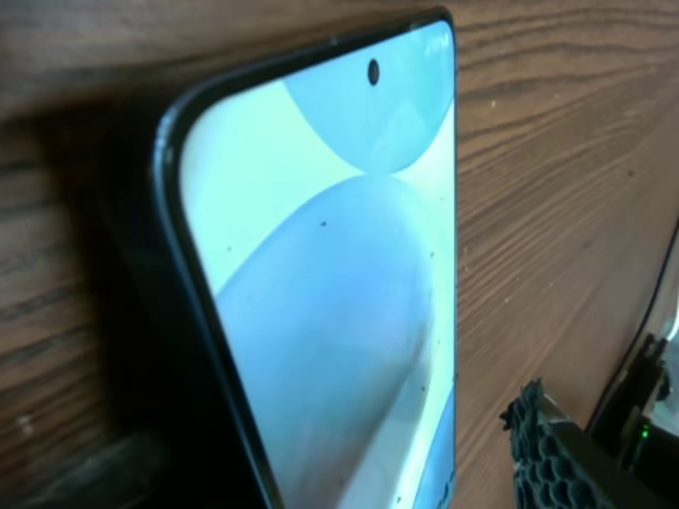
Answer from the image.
The 3D distance between point x=364, y=444 and point x=444, y=279 comes to 0.04 m.
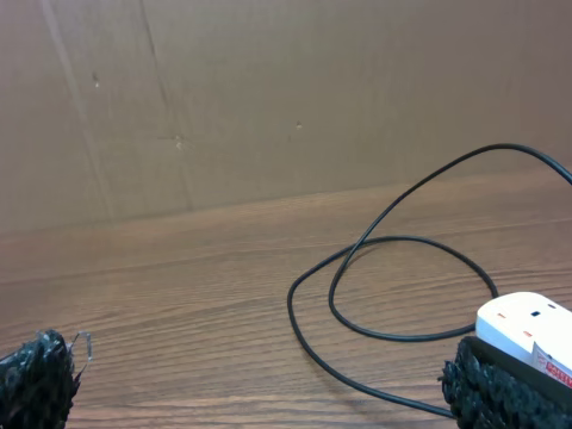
The 3D distance between point x=212, y=300 and point x=224, y=144 comes to 0.28 m.
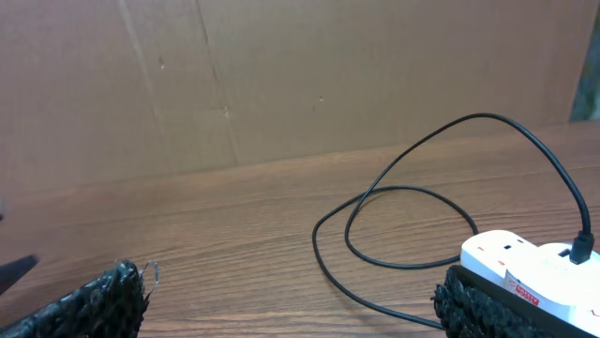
The 3D distance between point x=150, y=232 and point x=152, y=320 comes to 0.19 m.
